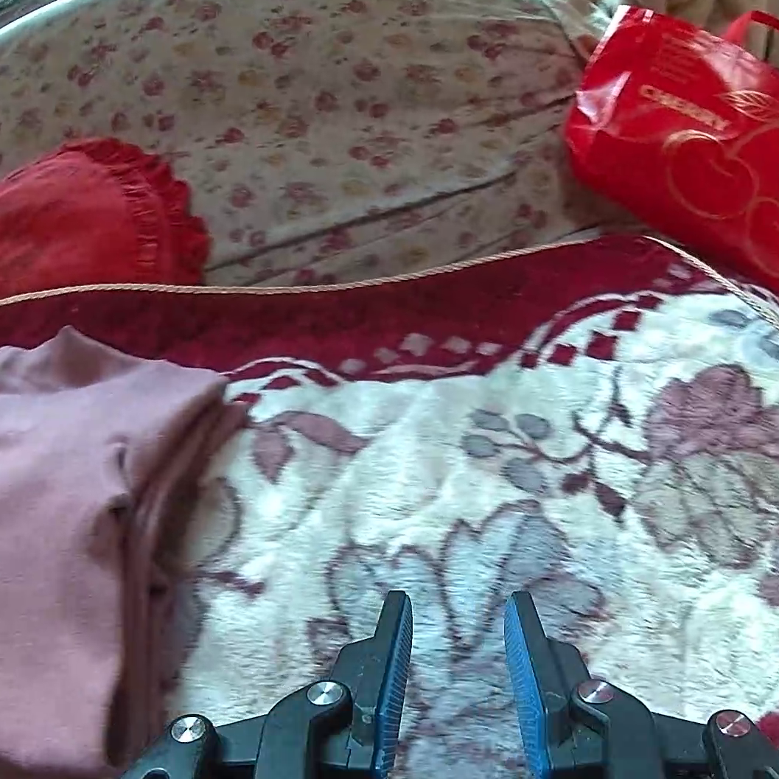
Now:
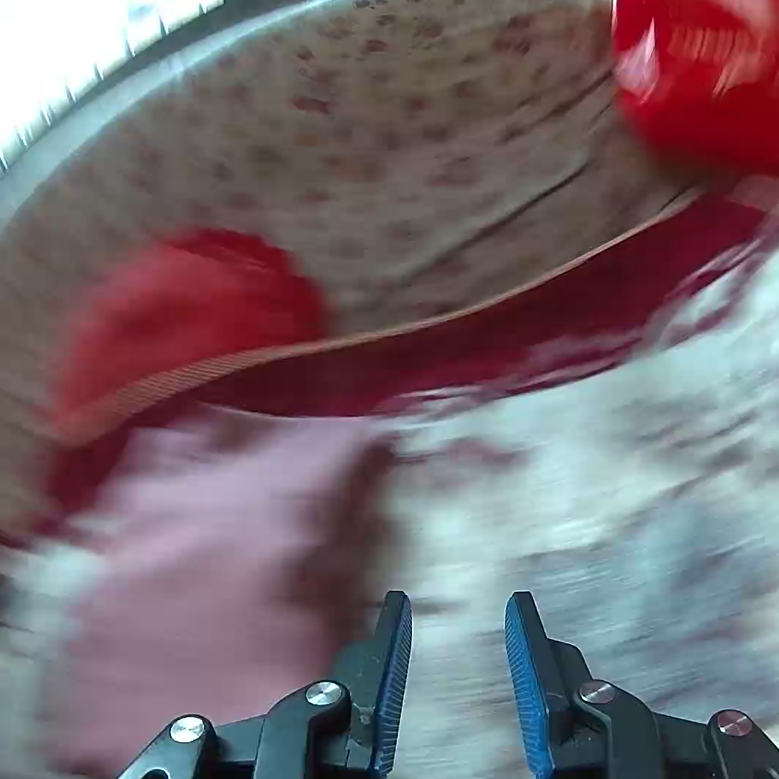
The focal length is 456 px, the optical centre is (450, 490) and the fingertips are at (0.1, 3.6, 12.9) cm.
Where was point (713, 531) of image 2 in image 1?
[553, 554]
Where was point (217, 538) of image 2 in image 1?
[47, 473]
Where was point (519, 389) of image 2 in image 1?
[368, 375]
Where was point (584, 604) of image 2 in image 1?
[419, 604]
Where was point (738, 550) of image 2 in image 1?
[577, 575]
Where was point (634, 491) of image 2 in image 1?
[468, 499]
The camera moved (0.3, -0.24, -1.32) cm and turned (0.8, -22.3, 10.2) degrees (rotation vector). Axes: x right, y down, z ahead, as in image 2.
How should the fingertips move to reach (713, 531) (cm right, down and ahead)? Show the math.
Same point in image 1: (553, 554)
Lens distortion: too large to triangulate
Depth ≈ 18.6 cm
Right of the camera ≈ 12.2 cm
Down from the camera ≈ 1.9 cm
From the fingertips = (right, down, depth) - fingertips = (12.2, 1.9, 18.6) - (0.1, 3.6, 12.9) = (12.1, -1.7, 5.7) cm
Between the fingers? no
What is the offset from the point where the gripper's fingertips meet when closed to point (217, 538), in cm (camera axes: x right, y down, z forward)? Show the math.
Same point in image 1: (47, 473)
Lens distortion: too large to triangulate
Depth ≈ 22.3 cm
Right of the camera ≈ -12.7 cm
Down from the camera ≈ 2.6 cm
From the fingertips = (right, down, depth) - fingertips = (-12.7, 2.6, 22.3) - (0.1, 3.6, 12.9) = (-12.8, -1.0, 9.4) cm
Between the fingers? no
